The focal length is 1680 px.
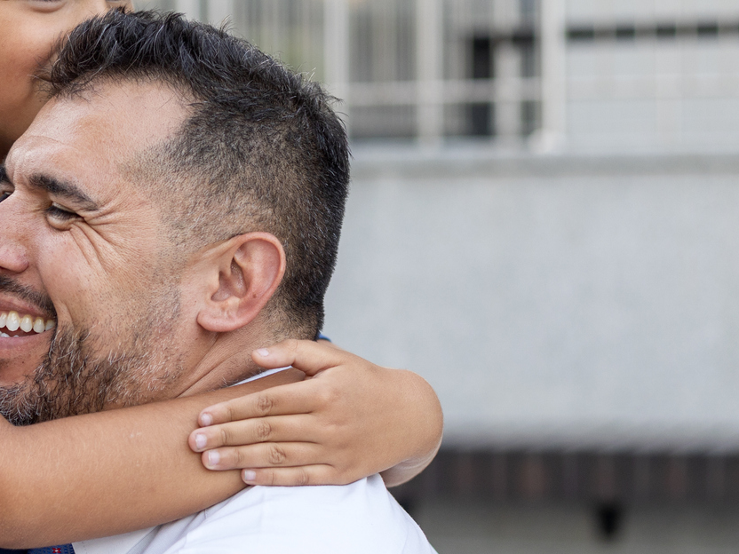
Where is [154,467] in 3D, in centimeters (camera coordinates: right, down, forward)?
(-18, 16, 144)

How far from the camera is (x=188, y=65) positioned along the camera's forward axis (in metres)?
1.52

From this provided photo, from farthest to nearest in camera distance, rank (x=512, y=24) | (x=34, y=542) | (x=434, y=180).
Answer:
(x=512, y=24), (x=434, y=180), (x=34, y=542)

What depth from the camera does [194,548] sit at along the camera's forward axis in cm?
138

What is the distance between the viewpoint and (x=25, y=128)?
1.84 metres

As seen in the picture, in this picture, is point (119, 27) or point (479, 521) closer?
point (119, 27)

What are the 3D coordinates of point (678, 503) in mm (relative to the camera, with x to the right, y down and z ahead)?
(1076, 800, 6097)

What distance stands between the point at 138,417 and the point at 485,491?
14.3 feet

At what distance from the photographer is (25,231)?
1.53 m

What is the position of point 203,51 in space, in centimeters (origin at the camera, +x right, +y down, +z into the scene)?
(-15, -21, 153)

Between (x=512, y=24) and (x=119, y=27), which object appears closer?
(x=119, y=27)

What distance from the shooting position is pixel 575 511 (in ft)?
20.4

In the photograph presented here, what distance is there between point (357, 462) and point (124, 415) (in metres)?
0.21

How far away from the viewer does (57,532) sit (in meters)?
1.44

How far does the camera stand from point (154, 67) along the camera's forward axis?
5.03 feet

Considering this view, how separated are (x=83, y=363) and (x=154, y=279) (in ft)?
0.36

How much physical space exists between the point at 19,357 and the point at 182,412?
191mm

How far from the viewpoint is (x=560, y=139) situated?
20.1 ft

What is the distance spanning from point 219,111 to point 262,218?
0.11 meters

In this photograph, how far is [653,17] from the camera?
6.94m

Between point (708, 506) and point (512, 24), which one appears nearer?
point (708, 506)

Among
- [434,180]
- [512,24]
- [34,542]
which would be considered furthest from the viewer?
[512,24]

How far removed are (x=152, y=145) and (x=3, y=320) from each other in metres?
0.23
